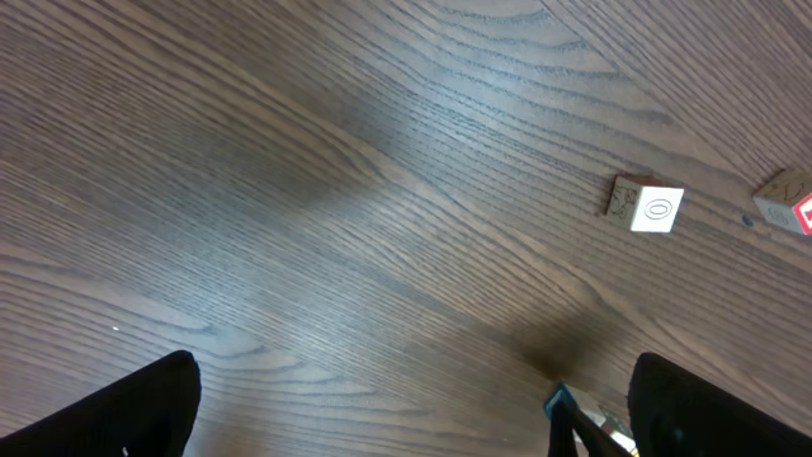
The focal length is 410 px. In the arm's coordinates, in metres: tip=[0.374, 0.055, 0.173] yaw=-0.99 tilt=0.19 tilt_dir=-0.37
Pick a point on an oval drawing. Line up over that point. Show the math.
Oval drawing: at (657, 208)
Spot straight below the gripper: (364, 186)
Offset right in the image ~ 0.186 m
Offset up in the image ~ -0.011 m
Image right, in the arm's axes = (cos(yaw), sin(yaw)) = (cos(-0.99), sin(-0.99)) = (0.549, -0.836)
Image up, in the arm's axes = (-sin(yaw), cos(yaw)) = (0.836, 0.549)
Move = offset right * image right + offset up * image up = 0.186 * (0.549, -0.836) + (-0.011) * (0.836, 0.549) = (0.093, -0.162) m
Target = tip + move = (0.374, 0.055) + (0.093, -0.162) = (0.467, -0.107) m
Length of the move = sqrt(0.093**2 + (-0.162)**2) = 0.187 m
Lined up before moving (within 0.02 m)? 0.187 >= 0.02, so no
